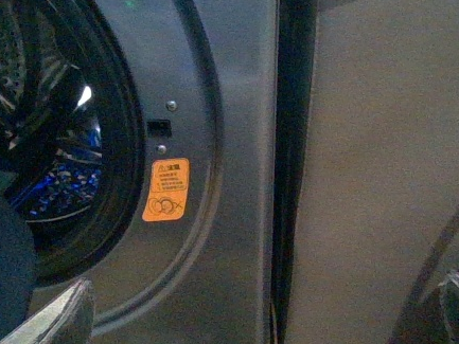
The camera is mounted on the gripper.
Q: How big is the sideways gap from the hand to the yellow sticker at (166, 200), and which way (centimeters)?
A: 5.6 cm to the left
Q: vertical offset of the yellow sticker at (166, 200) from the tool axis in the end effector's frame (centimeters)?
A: 11.7 cm down
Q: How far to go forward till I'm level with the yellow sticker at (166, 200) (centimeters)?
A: 22.9 cm
